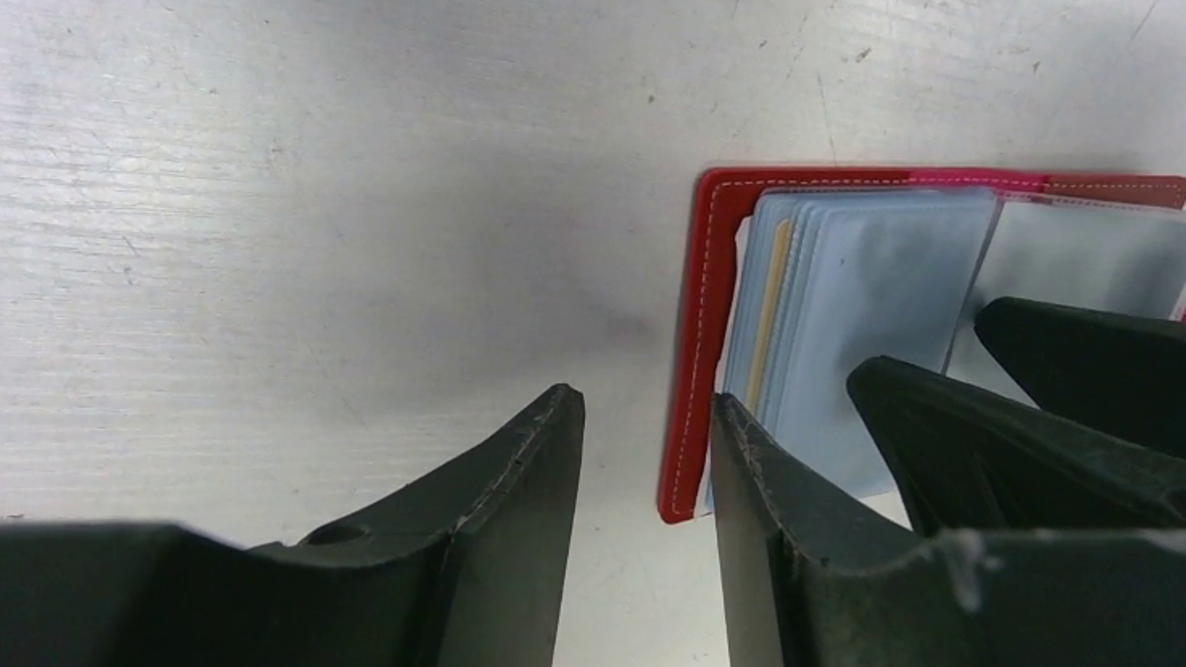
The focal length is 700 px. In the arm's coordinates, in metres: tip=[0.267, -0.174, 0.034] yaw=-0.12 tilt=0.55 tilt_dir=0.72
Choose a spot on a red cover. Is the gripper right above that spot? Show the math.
Red cover: at (729, 190)
Spot straight below the gripper: (604, 345)
Gap right in the image ≈ 0.031 m
Gap up in the image ≈ 0.037 m
Image right, in the arm's axes = (cos(yaw), sin(yaw)) = (cos(-0.12), sin(-0.12)) = (0.993, -0.120)
Image up, in the arm's axes = (-sin(yaw), cos(yaw)) = (0.120, 0.993)
Move = gap right × image right + gap up × image up = 0.031 × (0.993, -0.120) + 0.037 × (0.120, 0.993) = (0.035, 0.033) m
Target = tip + move = (0.267, -0.174) + (0.035, 0.033) = (0.302, -0.141) m
Length of the move = √(0.035² + 0.033²) = 0.048 m
Lined up (within 0.02 m)? 0.048 ≥ 0.02, so no
